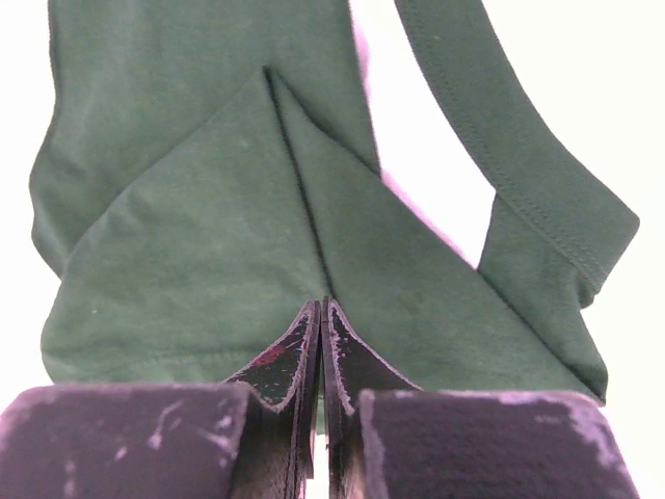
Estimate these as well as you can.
Query: Can you measure the point at column 310, row 305 to the point at column 205, row 86? (in inches) Number only.
Result: 4.2
Query: Which has the larger depth value, the point at column 255, row 55 or the point at column 63, row 379?
Result: point at column 63, row 379
Query: Roughly how far is the point at column 494, row 142 from the point at column 63, row 379 in the actual scene? (in inches) Number only.
Result: 10.1
Query: Please estimate how far the point at column 405, row 199 lies from the point at column 145, row 265. (in inches) Number only.
Result: 5.1
Query: Tell me whether the point at column 145, row 265 is closer to the camera than the point at column 494, row 142.
Result: No.
Query: What's the camera-distance offset of the point at column 205, row 86 beyond the point at column 310, row 305? (in inches) Number only.
Result: 1.4
Query: How far away does the point at column 405, row 199 sit from the point where this was shot? (in inches) Number only.
Result: 6.2
